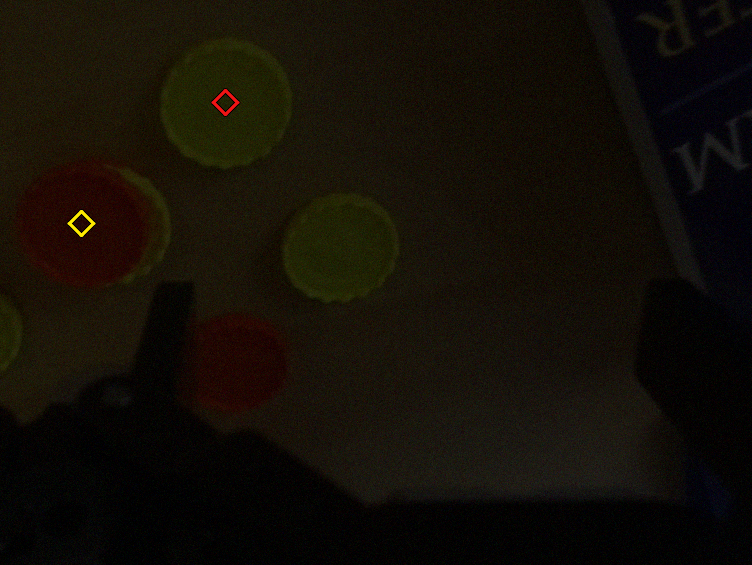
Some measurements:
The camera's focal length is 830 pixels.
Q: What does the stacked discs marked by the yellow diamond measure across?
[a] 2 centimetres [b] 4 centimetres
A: [b] 4 centimetres
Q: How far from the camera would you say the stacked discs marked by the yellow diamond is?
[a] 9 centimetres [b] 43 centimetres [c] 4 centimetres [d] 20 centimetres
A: [d] 20 centimetres
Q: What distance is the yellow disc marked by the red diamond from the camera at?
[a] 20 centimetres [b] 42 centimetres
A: [a] 20 centimetres
